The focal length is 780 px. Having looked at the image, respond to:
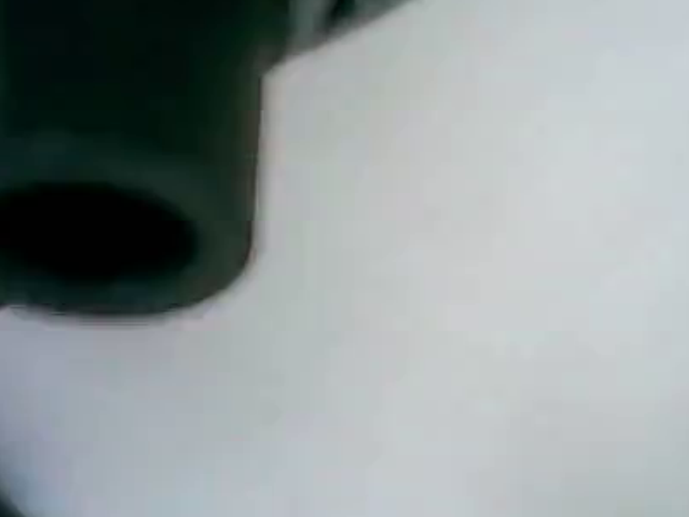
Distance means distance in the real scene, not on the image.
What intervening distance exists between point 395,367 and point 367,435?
0.023m

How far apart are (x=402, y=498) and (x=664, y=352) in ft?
0.305

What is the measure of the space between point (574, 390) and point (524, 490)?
0.115 ft

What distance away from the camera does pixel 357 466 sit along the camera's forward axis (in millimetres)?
231

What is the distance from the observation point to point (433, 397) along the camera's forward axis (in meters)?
0.240

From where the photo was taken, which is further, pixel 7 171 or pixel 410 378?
pixel 410 378

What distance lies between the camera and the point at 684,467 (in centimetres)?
21.6

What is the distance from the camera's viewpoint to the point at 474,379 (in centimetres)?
24.1

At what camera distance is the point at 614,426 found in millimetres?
226

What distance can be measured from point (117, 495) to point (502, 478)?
112 millimetres

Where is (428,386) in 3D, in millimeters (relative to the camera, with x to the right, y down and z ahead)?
(26, 40, 242)

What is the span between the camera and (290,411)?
24.4 cm

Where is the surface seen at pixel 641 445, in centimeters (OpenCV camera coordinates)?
(8.7, 5.5, 22.2)

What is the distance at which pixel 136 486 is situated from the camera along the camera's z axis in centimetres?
23.7

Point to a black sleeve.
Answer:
(97, 121)

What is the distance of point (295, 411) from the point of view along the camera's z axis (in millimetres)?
244

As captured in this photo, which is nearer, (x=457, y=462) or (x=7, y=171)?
(x=7, y=171)
